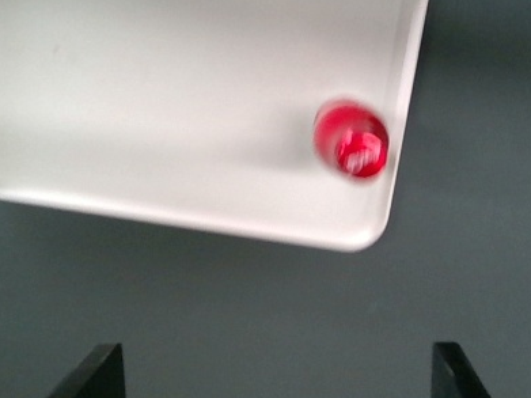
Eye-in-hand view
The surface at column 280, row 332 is 0 in above the table.
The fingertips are 12 in off the table.
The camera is 18 in above the table.
